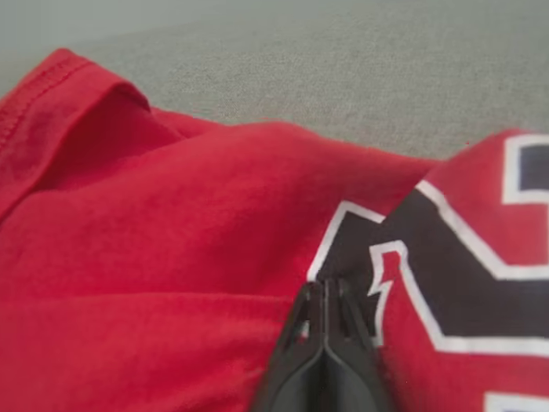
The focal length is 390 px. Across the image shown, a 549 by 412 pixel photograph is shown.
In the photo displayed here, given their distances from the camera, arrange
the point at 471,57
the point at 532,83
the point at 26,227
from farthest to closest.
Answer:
the point at 471,57
the point at 532,83
the point at 26,227

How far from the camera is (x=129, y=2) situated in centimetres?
76.8

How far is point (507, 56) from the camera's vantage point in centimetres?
15.5

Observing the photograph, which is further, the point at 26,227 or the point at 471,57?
the point at 471,57

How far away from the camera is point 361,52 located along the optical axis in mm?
194

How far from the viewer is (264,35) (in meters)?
0.253

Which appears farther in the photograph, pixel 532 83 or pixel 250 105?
pixel 250 105

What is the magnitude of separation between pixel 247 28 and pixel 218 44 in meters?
0.024

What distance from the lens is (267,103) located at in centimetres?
18.3

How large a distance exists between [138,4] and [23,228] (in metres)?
0.761

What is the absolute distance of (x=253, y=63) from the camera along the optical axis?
0.728ft

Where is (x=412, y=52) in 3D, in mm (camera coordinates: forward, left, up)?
(179, -63, 69)

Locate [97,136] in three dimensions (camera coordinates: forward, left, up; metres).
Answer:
(0.132, 0.056, 0.021)

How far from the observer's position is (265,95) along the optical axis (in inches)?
7.45

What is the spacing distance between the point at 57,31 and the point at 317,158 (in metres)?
0.979

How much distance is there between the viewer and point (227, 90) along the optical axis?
0.674 feet

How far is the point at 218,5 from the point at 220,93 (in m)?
0.557

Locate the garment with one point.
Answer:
[130,257]
